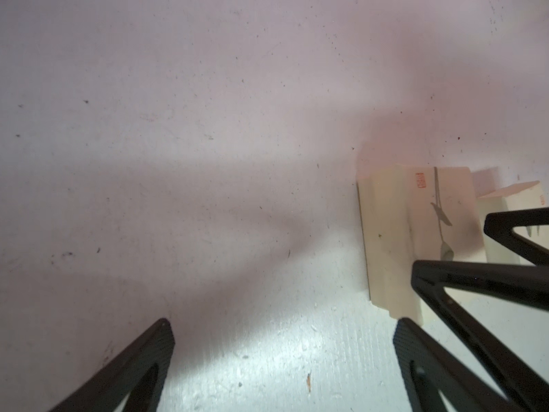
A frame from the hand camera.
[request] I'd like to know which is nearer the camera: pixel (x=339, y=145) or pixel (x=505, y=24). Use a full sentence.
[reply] Of pixel (x=339, y=145) and pixel (x=505, y=24), nearest the camera position is pixel (x=339, y=145).
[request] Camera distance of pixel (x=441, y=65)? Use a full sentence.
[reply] Measured from the camera, pixel (x=441, y=65) is 23 centimetres away.
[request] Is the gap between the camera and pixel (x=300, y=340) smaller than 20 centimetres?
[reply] Yes.
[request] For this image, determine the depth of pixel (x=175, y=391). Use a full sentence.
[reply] Seen from the camera, pixel (x=175, y=391) lies at a depth of 11 centimetres.
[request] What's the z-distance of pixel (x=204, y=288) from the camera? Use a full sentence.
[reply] The camera sees pixel (x=204, y=288) at a depth of 12 centimetres.
